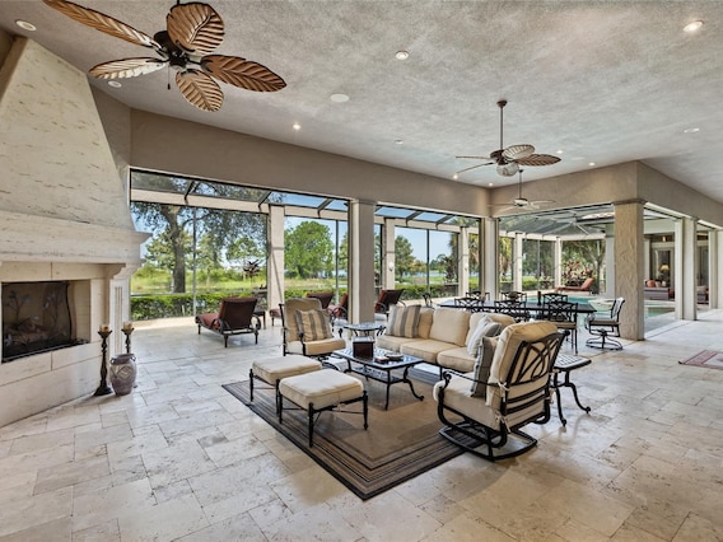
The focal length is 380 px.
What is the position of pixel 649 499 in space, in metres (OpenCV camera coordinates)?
(1.93, 1.53, 2.46)

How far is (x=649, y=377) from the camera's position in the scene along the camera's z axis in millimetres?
5165

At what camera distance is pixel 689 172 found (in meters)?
8.63

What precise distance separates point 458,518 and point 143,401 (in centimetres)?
377

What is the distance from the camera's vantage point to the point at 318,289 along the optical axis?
1193 cm

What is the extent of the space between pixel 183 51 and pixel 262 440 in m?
3.17

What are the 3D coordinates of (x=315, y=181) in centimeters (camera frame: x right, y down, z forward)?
(-90, -175, 737)

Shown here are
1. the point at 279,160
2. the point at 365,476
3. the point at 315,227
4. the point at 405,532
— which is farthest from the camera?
the point at 315,227

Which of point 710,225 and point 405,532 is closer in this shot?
point 405,532

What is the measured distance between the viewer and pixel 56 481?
2.80 m

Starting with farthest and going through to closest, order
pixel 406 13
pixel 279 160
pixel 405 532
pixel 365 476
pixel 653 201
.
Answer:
pixel 653 201 → pixel 279 160 → pixel 406 13 → pixel 365 476 → pixel 405 532

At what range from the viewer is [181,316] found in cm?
1065

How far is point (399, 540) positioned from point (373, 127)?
18.2 ft

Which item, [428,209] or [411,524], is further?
[428,209]

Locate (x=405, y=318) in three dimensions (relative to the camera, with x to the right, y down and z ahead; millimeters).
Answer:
(662, 716, 5634)

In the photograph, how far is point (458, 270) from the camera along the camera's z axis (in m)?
14.9

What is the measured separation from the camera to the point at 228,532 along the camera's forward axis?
2.22 m

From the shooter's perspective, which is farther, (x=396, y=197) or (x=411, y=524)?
(x=396, y=197)

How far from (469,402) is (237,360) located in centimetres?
438

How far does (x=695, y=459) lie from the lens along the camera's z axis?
9.69 ft

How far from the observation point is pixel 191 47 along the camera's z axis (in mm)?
2631

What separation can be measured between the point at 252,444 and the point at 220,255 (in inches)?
329

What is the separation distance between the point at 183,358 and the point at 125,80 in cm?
422
